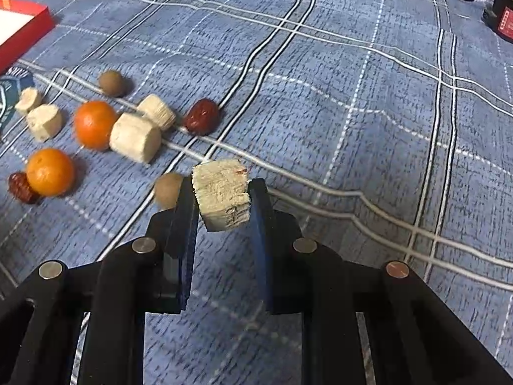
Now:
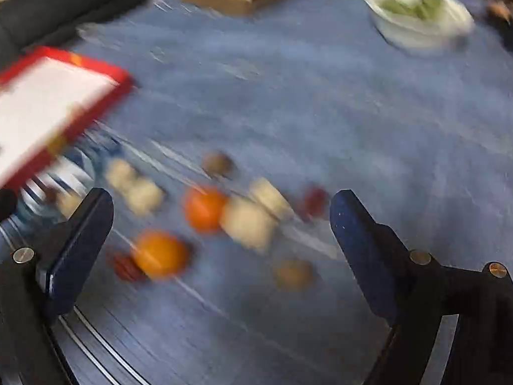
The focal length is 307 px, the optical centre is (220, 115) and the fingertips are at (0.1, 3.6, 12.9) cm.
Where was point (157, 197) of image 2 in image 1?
[58, 119]
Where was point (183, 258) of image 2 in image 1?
[67, 173]
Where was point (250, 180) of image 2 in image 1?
[142, 96]
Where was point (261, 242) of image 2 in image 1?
[143, 153]
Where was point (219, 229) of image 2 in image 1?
[105, 143]
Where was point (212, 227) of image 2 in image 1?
[97, 141]
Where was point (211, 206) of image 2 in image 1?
[95, 119]
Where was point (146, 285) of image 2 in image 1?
[39, 205]
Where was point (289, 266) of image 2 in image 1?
[167, 176]
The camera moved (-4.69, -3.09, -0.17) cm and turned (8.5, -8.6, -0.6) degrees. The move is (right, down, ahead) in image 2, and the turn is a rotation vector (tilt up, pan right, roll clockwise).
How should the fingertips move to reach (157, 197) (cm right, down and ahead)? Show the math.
Match in image 1: (58, 119)
Lens distortion: too large to triangulate
Depth by eye ≈ 23.3 cm
Right of the camera ≈ -5.0 cm
Down from the camera ≈ 6.5 cm
From the fingertips = (right, down, depth) - fingertips = (-5.0, 6.5, 23.3) - (0.1, 3.6, 12.9) = (-5.1, 2.9, 10.4) cm
Would the fingertips close on that exact spot? no
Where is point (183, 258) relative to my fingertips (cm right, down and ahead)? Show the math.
Match in image 1: (67, 173)
Lens distortion: too large to triangulate
Depth by eye ≈ 18.4 cm
Right of the camera ≈ -2.5 cm
Down from the camera ≈ 9.4 cm
From the fingertips = (right, down, depth) - fingertips = (-2.5, 9.4, 18.4) - (0.1, 3.6, 12.9) = (-2.6, 5.8, 5.5) cm
Would the fingertips close on that exact spot? no
